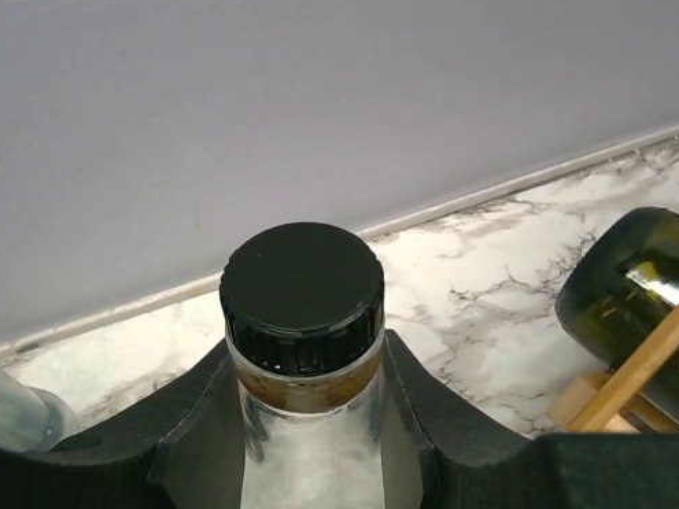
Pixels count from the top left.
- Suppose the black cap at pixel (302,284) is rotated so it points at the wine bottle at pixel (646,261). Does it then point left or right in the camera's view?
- Right
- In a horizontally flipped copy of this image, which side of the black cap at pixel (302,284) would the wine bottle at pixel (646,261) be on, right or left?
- Left
